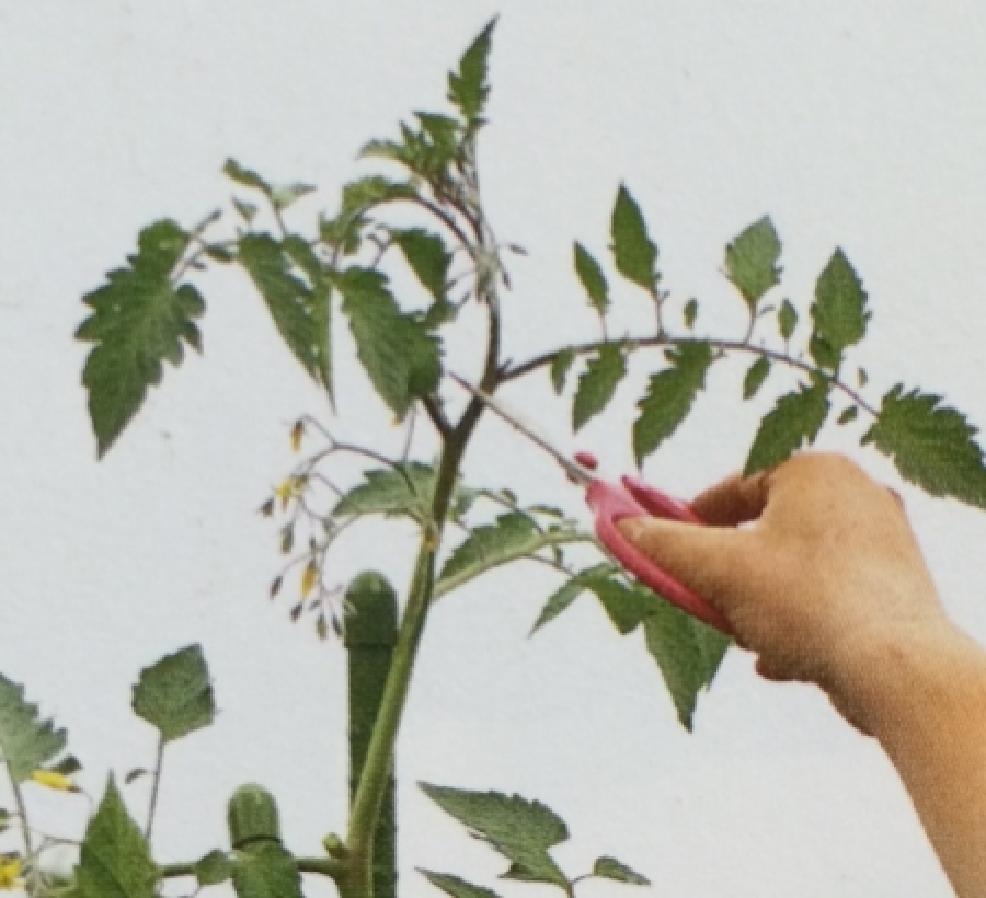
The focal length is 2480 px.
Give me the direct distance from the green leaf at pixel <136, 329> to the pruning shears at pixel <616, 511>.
229 mm
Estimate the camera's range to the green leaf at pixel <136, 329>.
947 mm
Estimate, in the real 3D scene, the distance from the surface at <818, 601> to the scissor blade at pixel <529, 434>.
149 mm
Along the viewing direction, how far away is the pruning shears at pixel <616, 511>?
1056 mm
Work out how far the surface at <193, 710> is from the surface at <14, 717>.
78 mm
